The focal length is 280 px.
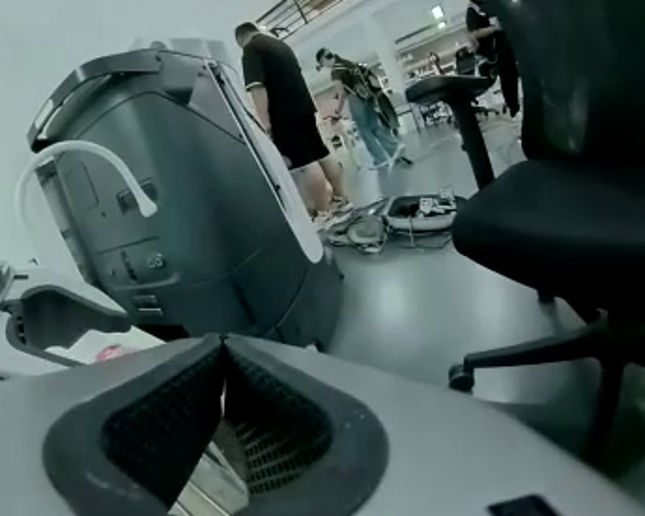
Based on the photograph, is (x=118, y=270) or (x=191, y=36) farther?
(x=191, y=36)

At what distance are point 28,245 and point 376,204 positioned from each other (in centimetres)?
169.7

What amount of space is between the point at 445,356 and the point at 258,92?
1628 millimetres

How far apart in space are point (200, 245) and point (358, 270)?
3.175 feet

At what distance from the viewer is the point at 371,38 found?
14.492 ft

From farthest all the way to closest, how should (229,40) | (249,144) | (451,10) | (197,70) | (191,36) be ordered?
(451,10) > (229,40) > (191,36) > (249,144) > (197,70)

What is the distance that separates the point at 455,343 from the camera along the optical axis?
880 millimetres

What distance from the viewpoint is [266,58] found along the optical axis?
4.940 feet

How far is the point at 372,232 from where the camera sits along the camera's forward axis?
5.201 ft

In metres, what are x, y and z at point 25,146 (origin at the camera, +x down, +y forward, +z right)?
(-0.305, 0.491, -0.880)

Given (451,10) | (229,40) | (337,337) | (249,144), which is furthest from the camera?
(451,10)

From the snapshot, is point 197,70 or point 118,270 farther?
point 118,270

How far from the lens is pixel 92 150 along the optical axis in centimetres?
32.8

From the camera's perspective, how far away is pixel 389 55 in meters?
4.549

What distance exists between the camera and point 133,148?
1.555 ft

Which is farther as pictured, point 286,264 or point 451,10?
point 451,10

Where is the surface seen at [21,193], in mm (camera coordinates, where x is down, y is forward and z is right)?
(-71, 240, -413)

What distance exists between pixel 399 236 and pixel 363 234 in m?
0.189

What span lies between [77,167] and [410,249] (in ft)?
4.689

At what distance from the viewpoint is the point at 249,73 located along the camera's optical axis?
1.522 m

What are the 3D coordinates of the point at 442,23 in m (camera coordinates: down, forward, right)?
(-4.117, 4.330, 2.605)

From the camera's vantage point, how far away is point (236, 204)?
65.6cm

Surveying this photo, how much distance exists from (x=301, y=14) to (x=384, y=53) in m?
1.840
